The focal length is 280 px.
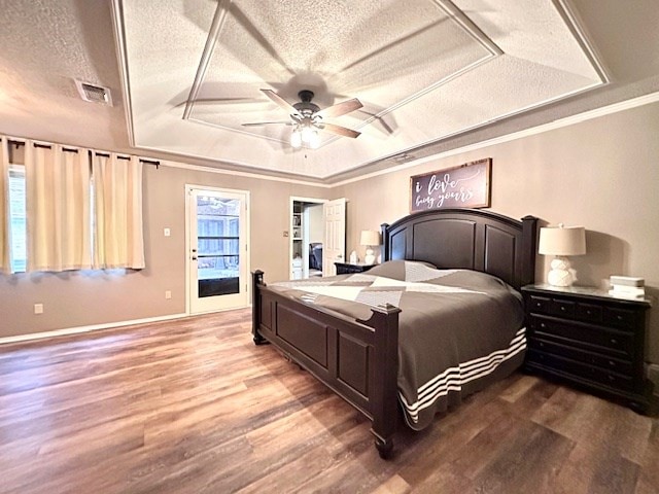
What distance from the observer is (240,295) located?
5.01 meters

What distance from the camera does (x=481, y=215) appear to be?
3.39 meters

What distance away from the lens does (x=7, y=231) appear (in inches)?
127

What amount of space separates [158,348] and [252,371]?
133 cm

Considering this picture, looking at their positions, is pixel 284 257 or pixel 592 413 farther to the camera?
pixel 284 257

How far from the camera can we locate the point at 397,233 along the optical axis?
443cm

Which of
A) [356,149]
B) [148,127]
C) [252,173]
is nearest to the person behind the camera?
[148,127]

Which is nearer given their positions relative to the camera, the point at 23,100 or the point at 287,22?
the point at 287,22

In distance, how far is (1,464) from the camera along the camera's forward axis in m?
1.56

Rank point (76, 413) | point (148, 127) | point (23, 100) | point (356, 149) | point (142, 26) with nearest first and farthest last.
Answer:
point (142, 26)
point (76, 413)
point (23, 100)
point (148, 127)
point (356, 149)

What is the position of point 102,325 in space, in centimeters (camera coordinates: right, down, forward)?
(-316, 110, 386)

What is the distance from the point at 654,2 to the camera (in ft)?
4.67

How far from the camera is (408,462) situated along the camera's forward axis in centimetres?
159

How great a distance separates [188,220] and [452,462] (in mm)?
4491

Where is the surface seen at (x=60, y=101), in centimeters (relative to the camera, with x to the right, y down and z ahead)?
(-243, -131, 250)

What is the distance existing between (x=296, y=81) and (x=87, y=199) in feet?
10.7

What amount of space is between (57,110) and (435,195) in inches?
173

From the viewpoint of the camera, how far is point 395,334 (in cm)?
164

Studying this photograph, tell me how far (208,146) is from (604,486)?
4.76 metres

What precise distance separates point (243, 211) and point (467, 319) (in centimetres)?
404

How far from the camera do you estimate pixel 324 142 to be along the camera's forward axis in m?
4.04

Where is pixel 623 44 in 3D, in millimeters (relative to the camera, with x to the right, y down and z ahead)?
(1847, -1272, 1744)

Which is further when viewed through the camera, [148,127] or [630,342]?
[148,127]
